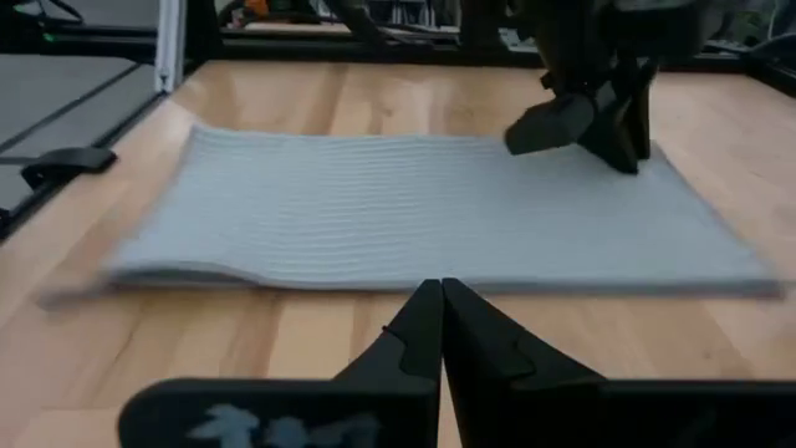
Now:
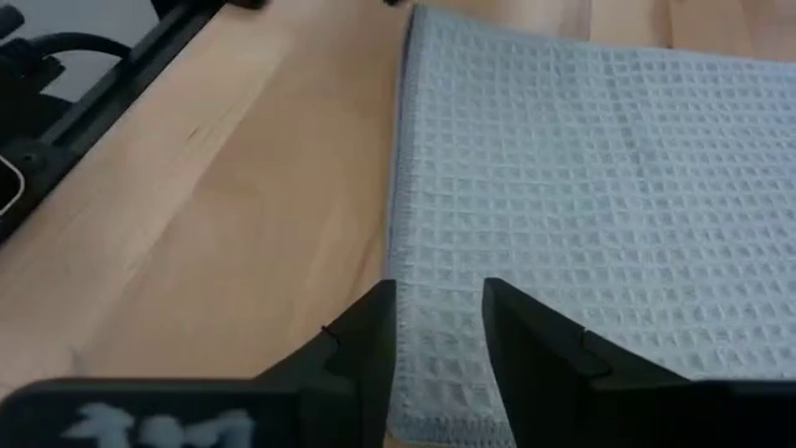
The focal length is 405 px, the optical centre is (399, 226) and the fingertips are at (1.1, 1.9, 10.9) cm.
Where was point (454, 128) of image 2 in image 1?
[202, 193]
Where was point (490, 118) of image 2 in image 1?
[226, 185]
